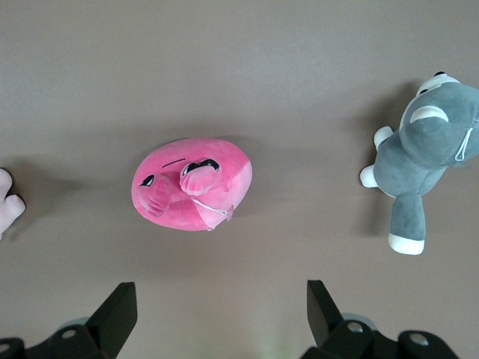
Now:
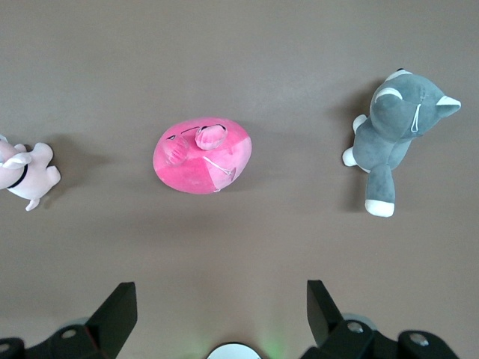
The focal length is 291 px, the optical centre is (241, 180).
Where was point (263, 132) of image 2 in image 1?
[265, 148]
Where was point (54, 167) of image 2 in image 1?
[15, 196]
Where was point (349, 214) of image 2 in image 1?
[367, 240]
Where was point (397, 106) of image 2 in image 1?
[440, 131]
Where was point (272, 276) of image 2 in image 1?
[276, 306]
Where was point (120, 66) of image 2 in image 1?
[85, 71]
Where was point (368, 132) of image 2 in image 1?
[396, 154]
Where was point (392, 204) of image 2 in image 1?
[422, 241]
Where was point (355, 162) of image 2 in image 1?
[376, 184]
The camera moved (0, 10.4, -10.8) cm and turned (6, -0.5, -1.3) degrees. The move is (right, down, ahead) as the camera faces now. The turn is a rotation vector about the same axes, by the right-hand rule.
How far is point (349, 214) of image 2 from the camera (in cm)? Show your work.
In image 1: (367, 240)
Lens distortion: small
Without the rotation = (367, 240) rotated by (-6, 0.5, 1.3) degrees = (372, 276)
Shift in y = 276 − 214 = 62 px
Pixels from centre = 276 − 180 = 96 px
Depth = (focal length × move down − pixels from centre × move ahead) ÷ shift = (291 × 10.4 − 96 × (-10.8)) ÷ 62 = (3026.4 − (-1036.8)) ÷ 62 = 4063.2 ÷ 62 = 65.5 cm
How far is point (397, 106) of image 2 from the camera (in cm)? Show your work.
In image 1: (440, 131)
Lens distortion: small
Without the rotation = (440, 131) rotated by (-6, 0.5, 1.3) degrees = (442, 166)
Shift in y = 166 − 106 = 60 px
Pixels from centre = 166 − 180 = -14 px
Depth = (focal length × move down − pixels from centre × move ahead) ÷ shift = (291 × 10.4 − (-14) × (-10.8)) ÷ 60 = (3026.4 − 151.2) ÷ 60 = 2875.2 ÷ 60 = 47.9 cm
